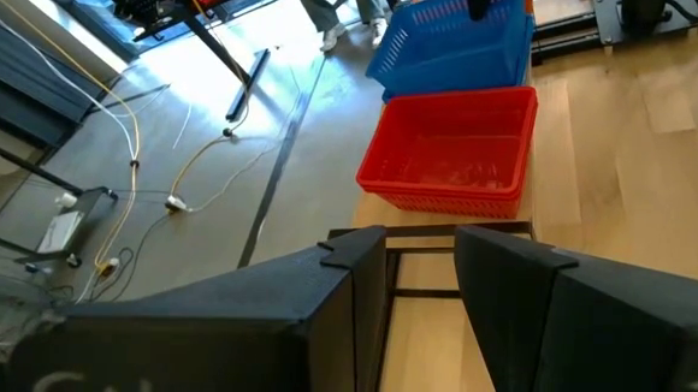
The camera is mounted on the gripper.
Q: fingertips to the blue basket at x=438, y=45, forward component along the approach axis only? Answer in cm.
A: 43.4
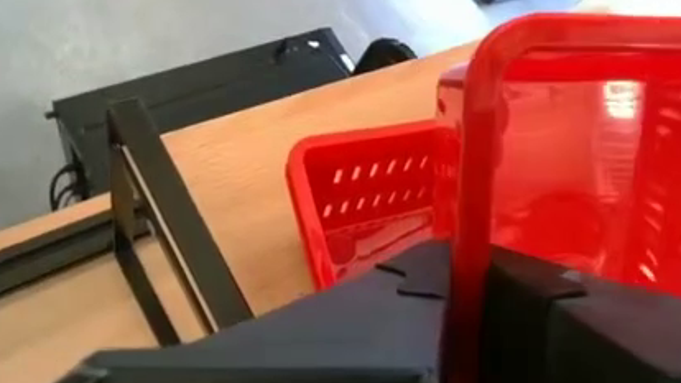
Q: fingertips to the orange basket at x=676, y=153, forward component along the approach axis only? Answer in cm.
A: 7.2
